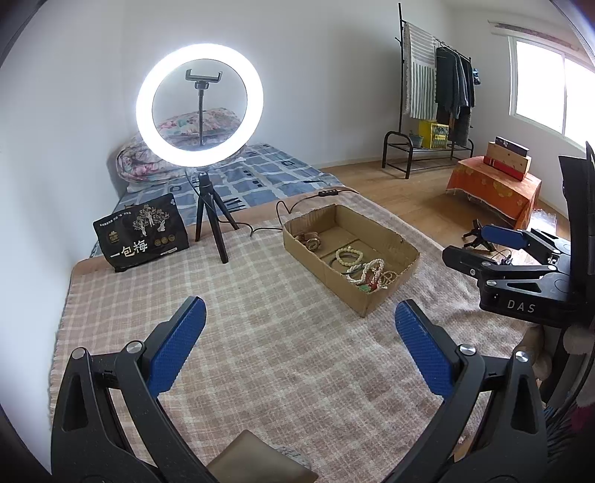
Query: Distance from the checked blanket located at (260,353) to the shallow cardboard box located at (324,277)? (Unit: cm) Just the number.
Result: 17.9
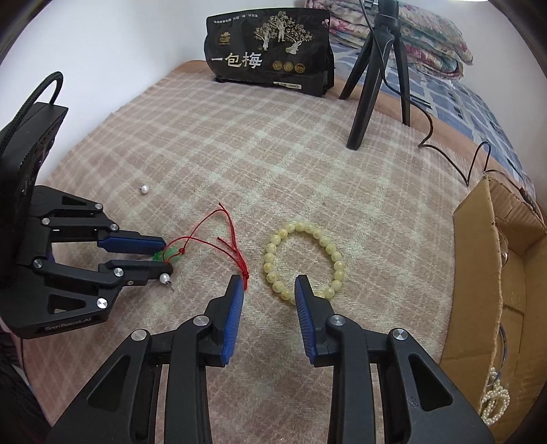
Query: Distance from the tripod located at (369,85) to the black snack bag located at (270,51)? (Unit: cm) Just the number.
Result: 17.8
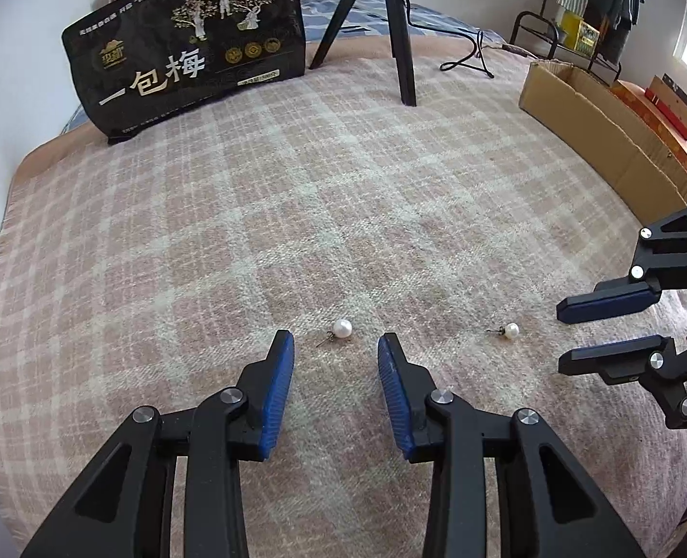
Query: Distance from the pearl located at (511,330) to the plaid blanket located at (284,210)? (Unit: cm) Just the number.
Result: 14.4
